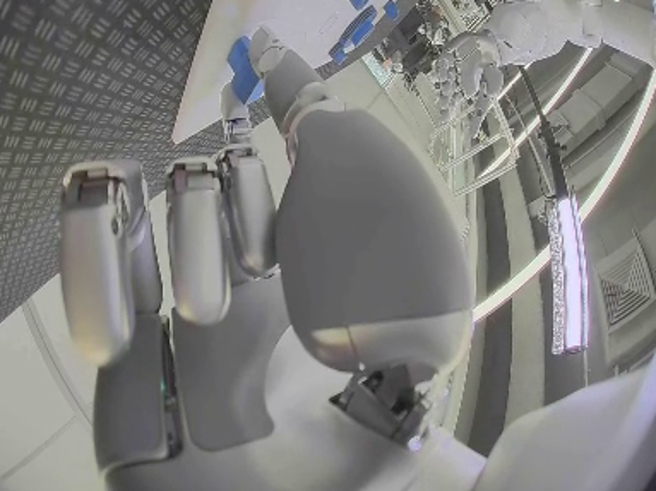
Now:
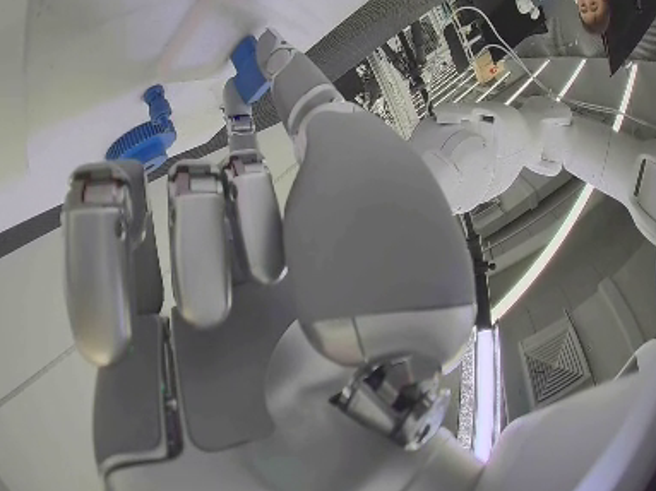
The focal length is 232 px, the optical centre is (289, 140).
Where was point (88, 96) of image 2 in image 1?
out of view
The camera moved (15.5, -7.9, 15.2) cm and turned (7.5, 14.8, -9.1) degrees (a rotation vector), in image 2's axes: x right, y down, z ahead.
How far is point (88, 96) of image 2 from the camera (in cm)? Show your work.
Same point in image 1: out of view, so can't triangulate
Depth ≈ 8.6 cm
